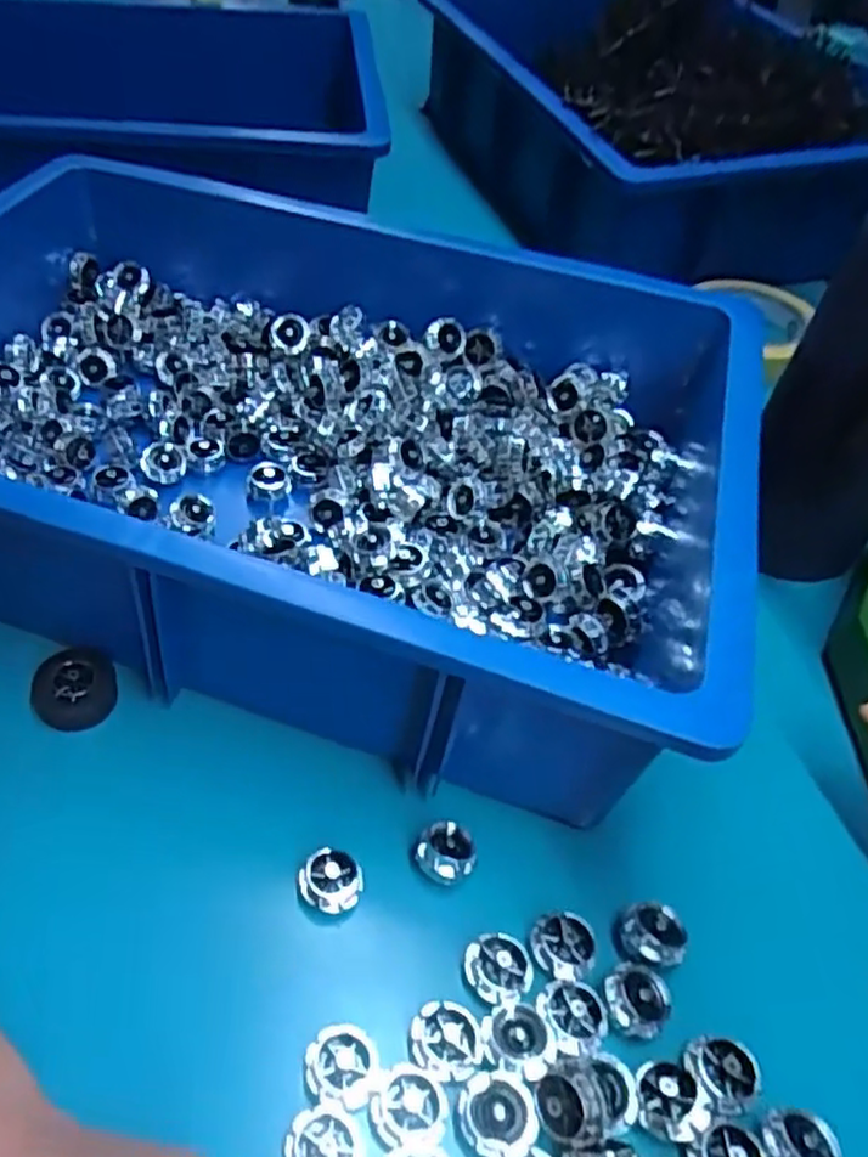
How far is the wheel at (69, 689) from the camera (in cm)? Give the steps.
Edges: (29, 690), (118, 690)
Physical size ~ 4.1 cm
Size in pixels = 118 - 29 = 89 px
Focal length ~ 860 px
Distance = focal length * physical size / size in pixels = 860 * 4.1 / 89 = 39.6 cm
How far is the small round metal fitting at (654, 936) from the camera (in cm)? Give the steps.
Edges: (612, 936), (688, 936)
Physical size ~ 3.0 cm
Size in pixels = 688 - 612 = 76 px
Distance = focal length * physical size / size in pixels = 860 * 3.0 / 76 = 33.9 cm
